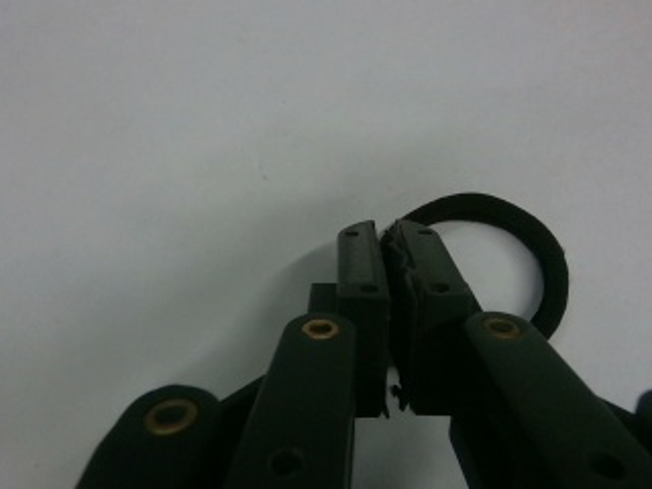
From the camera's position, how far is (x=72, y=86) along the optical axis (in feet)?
0.467

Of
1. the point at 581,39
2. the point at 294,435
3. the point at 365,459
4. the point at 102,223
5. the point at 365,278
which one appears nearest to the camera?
the point at 294,435

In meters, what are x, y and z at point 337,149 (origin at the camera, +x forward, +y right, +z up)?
(0.131, 0.003, 0.028)

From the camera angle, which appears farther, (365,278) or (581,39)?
(581,39)

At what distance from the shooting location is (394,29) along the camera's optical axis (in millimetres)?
148

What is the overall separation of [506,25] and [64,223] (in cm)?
15.2

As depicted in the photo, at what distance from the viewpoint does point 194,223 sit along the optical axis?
4.85 inches

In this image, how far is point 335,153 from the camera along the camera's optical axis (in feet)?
0.427

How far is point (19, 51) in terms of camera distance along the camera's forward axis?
0.148 meters

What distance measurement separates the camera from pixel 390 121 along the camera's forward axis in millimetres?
134

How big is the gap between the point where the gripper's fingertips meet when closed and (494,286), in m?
0.030

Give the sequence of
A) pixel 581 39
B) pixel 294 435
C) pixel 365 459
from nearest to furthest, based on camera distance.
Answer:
1. pixel 294 435
2. pixel 365 459
3. pixel 581 39

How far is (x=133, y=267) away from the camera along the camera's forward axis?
119mm

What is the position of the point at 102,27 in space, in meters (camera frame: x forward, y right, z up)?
(0.151, -0.075, 0.073)

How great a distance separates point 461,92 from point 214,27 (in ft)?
0.279

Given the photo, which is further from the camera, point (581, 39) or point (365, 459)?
point (581, 39)

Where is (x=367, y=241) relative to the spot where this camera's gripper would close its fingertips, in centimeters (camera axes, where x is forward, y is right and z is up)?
(-1.9, -0.5, 0.8)

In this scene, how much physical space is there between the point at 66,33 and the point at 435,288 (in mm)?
151

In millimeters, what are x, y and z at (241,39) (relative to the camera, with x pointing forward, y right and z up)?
(148, -28, 68)

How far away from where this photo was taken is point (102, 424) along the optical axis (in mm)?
104

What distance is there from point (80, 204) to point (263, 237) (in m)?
0.053

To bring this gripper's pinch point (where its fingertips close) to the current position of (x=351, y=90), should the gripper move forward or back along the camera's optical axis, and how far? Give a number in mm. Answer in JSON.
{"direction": "forward", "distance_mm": 26}

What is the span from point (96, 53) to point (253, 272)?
9.4cm

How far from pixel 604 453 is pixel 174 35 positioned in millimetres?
160

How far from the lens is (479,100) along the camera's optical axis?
13.6 cm

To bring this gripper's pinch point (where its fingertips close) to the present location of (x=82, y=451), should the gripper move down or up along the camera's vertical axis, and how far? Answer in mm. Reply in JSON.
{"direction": "down", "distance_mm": 39}
